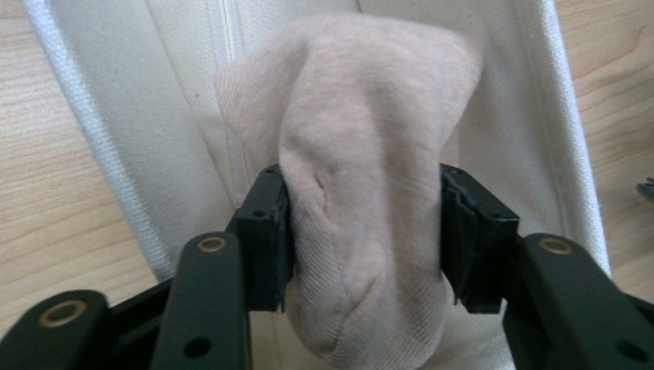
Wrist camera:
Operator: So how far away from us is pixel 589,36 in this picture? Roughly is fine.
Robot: 22 centimetres
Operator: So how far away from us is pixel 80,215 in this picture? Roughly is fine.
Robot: 15 centimetres
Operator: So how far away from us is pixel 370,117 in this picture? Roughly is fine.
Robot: 9 centimetres
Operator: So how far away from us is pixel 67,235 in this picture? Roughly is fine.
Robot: 15 centimetres
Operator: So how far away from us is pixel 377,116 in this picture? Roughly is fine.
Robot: 9 centimetres
